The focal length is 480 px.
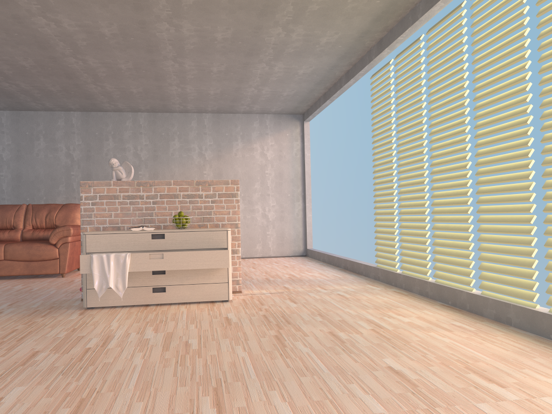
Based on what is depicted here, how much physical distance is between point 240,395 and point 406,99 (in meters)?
3.27

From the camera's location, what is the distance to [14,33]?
14.7 feet

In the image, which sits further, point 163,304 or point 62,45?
point 62,45

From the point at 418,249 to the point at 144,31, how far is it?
3.21 m

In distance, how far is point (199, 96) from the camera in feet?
22.8

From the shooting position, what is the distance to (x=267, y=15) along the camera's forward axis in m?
4.21

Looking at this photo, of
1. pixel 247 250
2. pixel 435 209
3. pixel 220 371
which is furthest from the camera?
pixel 247 250

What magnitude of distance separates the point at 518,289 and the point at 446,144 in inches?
49.8

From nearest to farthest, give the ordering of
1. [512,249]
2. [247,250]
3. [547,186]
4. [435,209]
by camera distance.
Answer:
[547,186]
[512,249]
[435,209]
[247,250]

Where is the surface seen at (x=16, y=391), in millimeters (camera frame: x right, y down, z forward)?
(-1079, 769, 1991)

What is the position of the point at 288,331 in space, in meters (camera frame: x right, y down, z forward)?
(0.08, 0.76, 2.92)

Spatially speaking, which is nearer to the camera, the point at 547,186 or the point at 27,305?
the point at 547,186

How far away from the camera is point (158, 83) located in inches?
244

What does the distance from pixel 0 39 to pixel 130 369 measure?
12.7ft

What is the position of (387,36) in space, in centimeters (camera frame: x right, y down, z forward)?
(109, -166, 467)

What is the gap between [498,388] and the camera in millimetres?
1899

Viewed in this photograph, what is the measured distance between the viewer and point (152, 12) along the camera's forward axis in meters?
4.09

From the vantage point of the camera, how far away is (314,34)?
466 centimetres

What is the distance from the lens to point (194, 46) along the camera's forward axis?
4.92 metres

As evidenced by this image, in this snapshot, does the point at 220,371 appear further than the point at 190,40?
No

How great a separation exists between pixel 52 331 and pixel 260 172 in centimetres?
543

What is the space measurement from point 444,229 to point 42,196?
6.36 metres

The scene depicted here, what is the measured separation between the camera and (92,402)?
1848 millimetres
